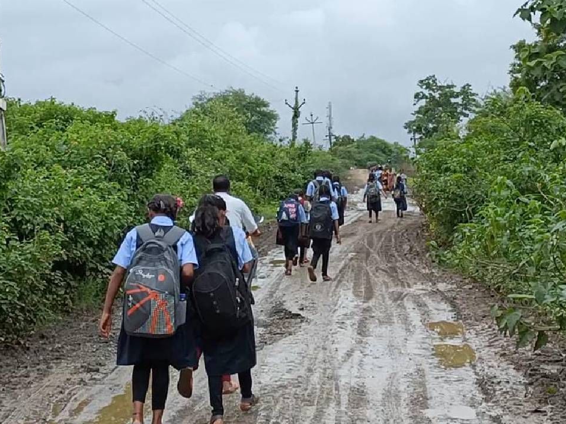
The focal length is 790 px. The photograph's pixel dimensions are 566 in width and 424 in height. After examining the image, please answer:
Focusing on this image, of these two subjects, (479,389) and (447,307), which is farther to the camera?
(447,307)

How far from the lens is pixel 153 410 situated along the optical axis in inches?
224

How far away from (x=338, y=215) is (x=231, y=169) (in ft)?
32.2

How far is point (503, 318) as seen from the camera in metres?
5.72

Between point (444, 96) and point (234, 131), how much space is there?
59.1 ft

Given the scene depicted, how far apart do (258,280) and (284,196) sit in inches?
741

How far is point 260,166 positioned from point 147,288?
24.6 metres

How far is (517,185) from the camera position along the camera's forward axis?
37.0 feet

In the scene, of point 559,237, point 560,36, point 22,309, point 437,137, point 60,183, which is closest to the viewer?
point 559,237

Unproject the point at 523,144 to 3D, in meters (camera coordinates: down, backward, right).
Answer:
(-1.07, -12.51, 3.77)

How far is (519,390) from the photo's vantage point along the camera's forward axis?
264 inches

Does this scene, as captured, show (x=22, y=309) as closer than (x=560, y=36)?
Yes

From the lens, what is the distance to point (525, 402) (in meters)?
6.36

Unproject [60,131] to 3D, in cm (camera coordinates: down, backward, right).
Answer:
(-186, -1820, -512)

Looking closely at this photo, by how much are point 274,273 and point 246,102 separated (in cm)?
5265

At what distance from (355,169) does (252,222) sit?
53540 millimetres

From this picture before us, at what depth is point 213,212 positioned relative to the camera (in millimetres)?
5986

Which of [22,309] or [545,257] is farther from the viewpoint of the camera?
[22,309]

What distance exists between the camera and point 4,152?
7.70 meters

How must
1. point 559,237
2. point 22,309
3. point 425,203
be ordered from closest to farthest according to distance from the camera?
point 559,237, point 22,309, point 425,203

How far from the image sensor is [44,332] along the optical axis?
9.00m

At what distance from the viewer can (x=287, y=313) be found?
10.5 metres

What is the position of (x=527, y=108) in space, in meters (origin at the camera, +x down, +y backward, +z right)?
(-1.59, -12.17, 3.73)
